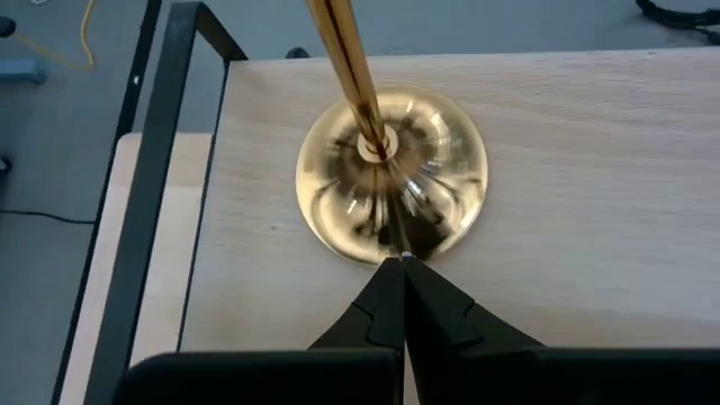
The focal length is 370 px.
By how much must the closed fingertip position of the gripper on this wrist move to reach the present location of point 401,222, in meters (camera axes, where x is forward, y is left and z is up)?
(0.013, -0.003, 0.014)

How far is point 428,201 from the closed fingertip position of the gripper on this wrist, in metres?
0.03

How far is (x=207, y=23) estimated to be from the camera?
0.436ft

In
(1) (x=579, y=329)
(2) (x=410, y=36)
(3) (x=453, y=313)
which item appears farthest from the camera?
(2) (x=410, y=36)

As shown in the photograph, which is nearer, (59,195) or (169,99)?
(169,99)

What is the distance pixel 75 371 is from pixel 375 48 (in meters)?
1.21

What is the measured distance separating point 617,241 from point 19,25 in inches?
92.04

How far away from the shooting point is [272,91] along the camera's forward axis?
0.15m

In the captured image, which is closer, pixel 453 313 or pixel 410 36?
pixel 453 313

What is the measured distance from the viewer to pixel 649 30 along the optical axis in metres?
1.09

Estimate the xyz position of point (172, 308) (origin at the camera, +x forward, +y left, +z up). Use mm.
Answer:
(292, 153, -83)

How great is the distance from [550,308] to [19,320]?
1.78 m

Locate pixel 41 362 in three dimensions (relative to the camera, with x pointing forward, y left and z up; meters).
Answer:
(1.235, 1.101, -0.535)

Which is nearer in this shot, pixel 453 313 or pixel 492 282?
pixel 453 313

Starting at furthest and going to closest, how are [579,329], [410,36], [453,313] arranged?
[410,36] > [579,329] > [453,313]

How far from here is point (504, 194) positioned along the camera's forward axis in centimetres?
12.3

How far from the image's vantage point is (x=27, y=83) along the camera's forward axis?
152.6 centimetres

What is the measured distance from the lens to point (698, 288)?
10.6 centimetres

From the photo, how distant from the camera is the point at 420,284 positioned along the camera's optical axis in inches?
3.34

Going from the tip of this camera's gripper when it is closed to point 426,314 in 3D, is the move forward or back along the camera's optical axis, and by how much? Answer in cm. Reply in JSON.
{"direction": "back", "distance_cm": 3.6}

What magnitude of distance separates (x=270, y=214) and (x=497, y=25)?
1303 millimetres

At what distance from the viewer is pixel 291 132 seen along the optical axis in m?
0.14

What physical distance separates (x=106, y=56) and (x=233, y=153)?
69.43 inches

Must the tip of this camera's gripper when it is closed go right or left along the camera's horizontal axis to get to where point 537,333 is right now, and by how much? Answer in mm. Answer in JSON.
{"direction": "right", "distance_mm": 44}

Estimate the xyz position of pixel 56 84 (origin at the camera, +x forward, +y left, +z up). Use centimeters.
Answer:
(149.4, 126.8, 50.3)

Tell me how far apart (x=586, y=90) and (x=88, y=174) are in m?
1.68

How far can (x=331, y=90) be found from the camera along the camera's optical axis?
14.4 cm
